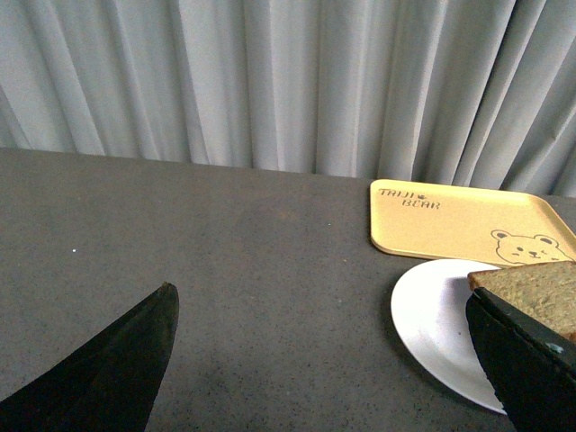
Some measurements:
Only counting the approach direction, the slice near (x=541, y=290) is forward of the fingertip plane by 19.7 centimeters.
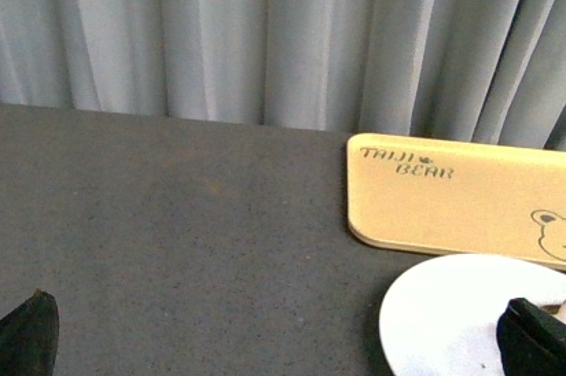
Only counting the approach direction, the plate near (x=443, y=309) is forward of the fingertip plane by 24.8 centimeters.
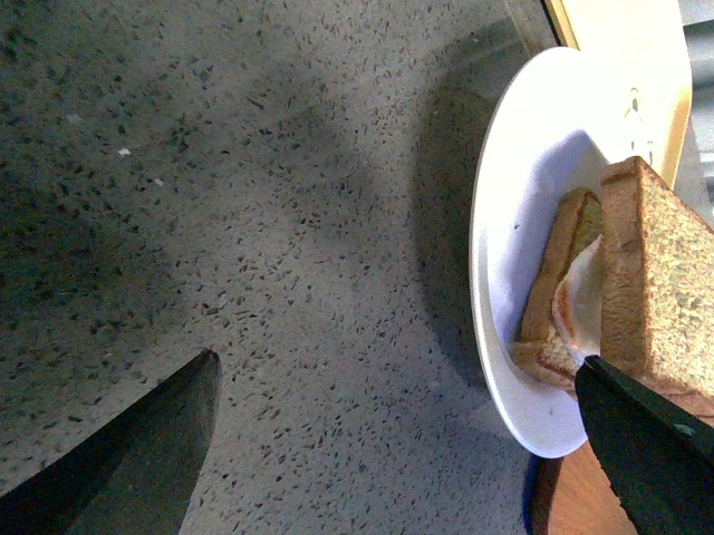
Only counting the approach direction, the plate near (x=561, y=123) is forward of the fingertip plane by 16.2 centimeters.
